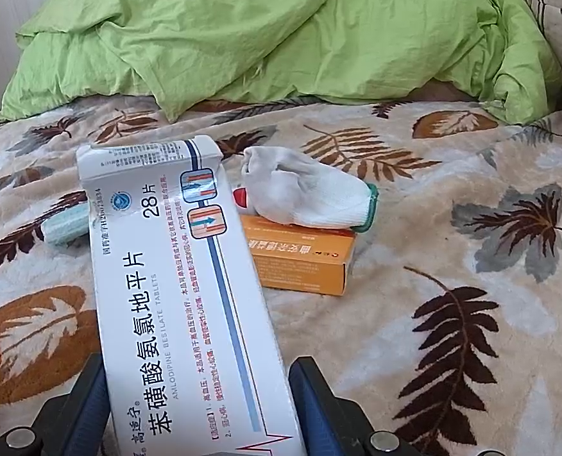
Question: What's the camera depth reading for pixel (258, 33)? Measure in millimeters.
Answer: 561 millimeters

Question: The long white tablet box @ (188, 323) or pixel (479, 178): which one is farther away from the camera?
Answer: Pixel (479, 178)

Question: Compared to pixel (235, 319), how much farther from the lens is pixel (480, 323)? Measure in millimeters.
Answer: 109 millimeters

Question: Need depth of pixel (172, 226) from the camera. Measure in millimeters.
Answer: 123 millimeters

